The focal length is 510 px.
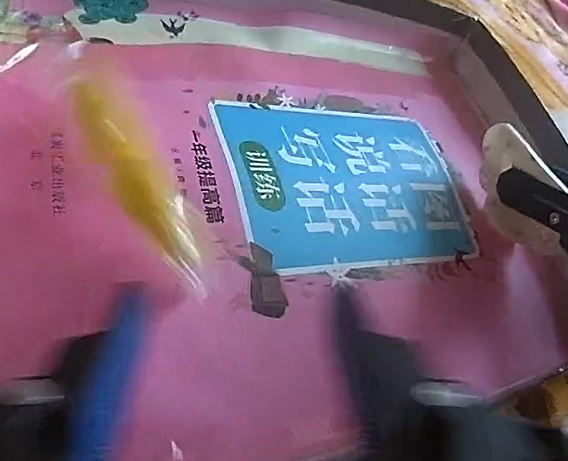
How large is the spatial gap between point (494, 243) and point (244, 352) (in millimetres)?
151

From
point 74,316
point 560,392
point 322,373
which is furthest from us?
point 560,392

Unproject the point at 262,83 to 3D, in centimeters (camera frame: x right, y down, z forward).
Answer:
(-1.0, -6.9, 23.3)

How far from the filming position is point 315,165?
21.4 centimetres

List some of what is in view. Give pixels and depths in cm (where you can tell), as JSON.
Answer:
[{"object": "blue label", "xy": [340, 198], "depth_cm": 20.8}, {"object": "clear packet", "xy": [128, 176]}]

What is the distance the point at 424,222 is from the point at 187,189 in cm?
10.9

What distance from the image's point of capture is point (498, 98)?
30.9cm

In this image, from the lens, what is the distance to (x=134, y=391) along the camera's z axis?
13.9 cm

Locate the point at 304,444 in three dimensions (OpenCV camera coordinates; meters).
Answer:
(0.008, 0.068, 0.152)

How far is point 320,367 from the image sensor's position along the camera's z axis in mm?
169

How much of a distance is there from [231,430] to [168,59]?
0.158 meters

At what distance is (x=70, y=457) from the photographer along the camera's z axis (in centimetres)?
7.1

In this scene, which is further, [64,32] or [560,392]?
[560,392]

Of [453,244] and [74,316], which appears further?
[453,244]

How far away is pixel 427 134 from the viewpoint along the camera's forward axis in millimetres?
268

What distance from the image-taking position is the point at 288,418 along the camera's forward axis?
0.509ft

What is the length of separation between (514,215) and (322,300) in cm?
11.3

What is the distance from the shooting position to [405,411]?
0.081 m
